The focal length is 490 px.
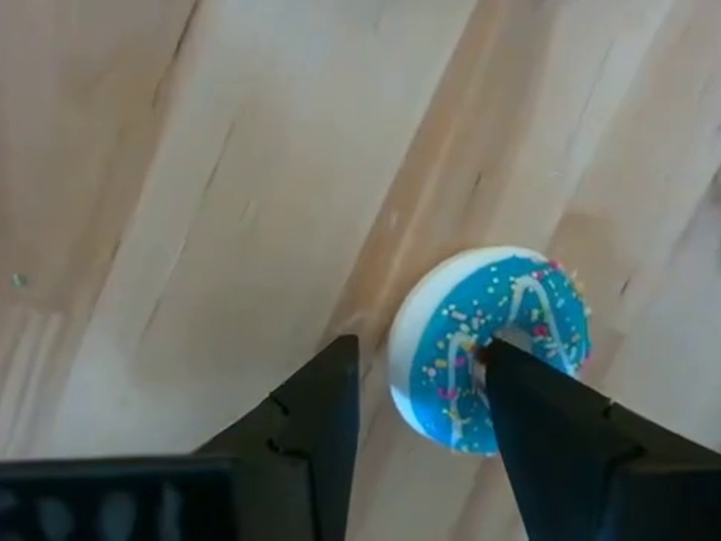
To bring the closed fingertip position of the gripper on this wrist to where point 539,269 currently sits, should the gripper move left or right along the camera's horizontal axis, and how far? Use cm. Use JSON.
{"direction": "right", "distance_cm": 2.8}

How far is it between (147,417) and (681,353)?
186mm

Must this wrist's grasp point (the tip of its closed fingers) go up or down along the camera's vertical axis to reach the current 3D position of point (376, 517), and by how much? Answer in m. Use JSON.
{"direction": "down", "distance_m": 0.054}

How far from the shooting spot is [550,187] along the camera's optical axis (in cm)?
13.4

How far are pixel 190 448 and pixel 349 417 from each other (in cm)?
5.4

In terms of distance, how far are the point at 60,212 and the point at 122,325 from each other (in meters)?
0.025

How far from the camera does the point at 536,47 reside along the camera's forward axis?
4.72 inches

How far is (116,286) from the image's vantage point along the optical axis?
0.100 m

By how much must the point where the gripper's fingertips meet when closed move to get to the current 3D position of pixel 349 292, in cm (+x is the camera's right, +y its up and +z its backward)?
(-1.9, 1.5, -1.2)

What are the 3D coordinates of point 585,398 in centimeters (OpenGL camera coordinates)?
(3.6, -2.0, -7.5)

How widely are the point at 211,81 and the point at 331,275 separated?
0.049 meters

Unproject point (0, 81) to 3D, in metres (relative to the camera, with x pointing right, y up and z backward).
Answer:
(-0.060, 0.032, -0.085)

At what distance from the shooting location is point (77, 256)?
0.316 ft

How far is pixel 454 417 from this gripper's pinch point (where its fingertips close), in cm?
1.6

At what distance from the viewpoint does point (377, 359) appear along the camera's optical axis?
12.8cm

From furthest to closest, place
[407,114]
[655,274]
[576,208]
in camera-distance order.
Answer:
[655,274] → [576,208] → [407,114]

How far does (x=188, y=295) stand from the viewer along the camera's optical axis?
0.348ft

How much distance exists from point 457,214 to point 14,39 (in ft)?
0.314

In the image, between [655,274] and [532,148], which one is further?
[655,274]

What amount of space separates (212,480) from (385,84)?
3.67 inches

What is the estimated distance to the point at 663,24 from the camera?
132 millimetres

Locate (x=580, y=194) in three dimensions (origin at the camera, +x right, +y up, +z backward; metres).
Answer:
(0.064, 0.022, -0.139)

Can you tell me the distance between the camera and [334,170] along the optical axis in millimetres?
110

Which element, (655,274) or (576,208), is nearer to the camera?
(576,208)

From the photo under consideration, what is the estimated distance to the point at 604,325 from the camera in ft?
0.520

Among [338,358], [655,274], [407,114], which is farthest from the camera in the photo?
[655,274]

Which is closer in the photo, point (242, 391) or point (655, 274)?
point (242, 391)
